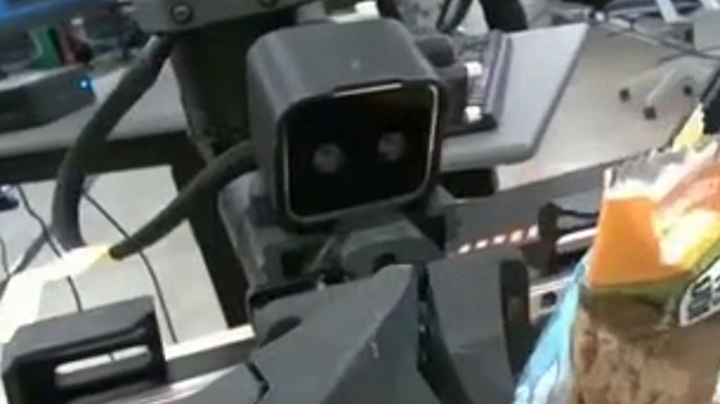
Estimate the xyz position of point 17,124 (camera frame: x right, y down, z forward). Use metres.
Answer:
(-0.402, -0.096, 1.007)

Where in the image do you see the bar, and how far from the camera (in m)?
(636, 339), 0.096 m

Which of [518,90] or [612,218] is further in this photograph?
[518,90]

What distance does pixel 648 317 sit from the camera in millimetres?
93

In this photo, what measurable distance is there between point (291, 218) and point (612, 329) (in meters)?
0.13

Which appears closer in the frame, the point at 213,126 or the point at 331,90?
the point at 331,90

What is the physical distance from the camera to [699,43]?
12.752ft

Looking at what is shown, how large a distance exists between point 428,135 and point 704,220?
0.13 meters

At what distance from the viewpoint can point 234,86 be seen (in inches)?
10.37

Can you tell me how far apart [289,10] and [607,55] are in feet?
13.60

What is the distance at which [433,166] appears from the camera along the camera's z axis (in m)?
0.23

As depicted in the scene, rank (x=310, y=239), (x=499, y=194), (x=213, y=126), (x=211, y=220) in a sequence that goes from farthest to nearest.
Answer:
1. (x=211, y=220)
2. (x=499, y=194)
3. (x=213, y=126)
4. (x=310, y=239)

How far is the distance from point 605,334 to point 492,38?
1.07 m

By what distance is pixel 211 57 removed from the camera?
0.26 meters

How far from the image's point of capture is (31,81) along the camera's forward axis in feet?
3.28

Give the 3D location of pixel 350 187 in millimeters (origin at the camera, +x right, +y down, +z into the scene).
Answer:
(-2, -4, 220)

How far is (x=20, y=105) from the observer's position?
1.00m

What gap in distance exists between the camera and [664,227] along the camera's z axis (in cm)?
8.9
